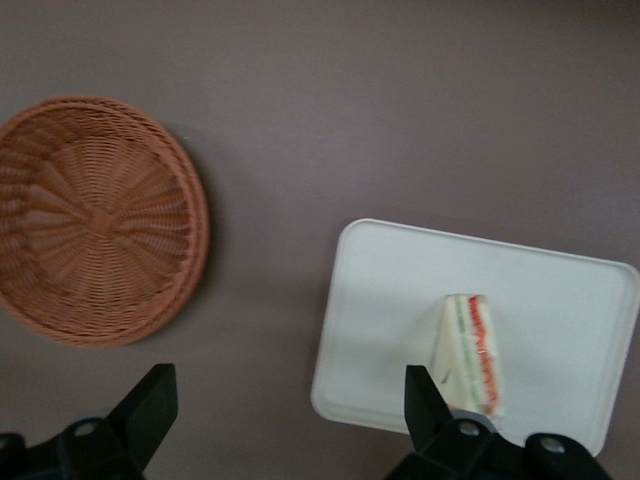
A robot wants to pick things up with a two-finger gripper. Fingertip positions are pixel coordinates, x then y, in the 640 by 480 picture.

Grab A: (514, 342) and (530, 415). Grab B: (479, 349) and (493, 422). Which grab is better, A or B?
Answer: B

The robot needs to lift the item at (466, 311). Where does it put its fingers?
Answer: [[443, 400], [509, 397]]

